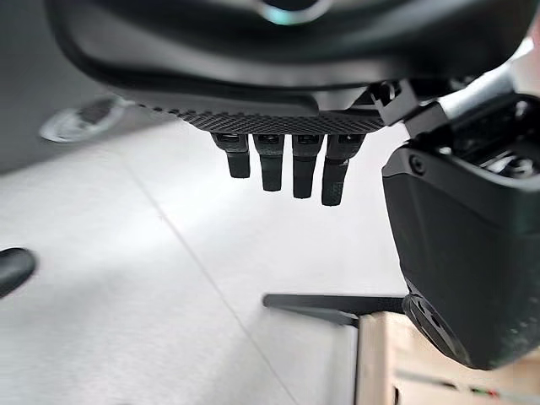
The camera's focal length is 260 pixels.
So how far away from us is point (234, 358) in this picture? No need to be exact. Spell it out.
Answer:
Five hundred sixty-three millimetres
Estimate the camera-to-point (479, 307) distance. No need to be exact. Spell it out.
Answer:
Sixty-three millimetres
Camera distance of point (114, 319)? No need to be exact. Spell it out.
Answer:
Four hundred fifty-eight millimetres
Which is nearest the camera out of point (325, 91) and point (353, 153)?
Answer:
Point (325, 91)
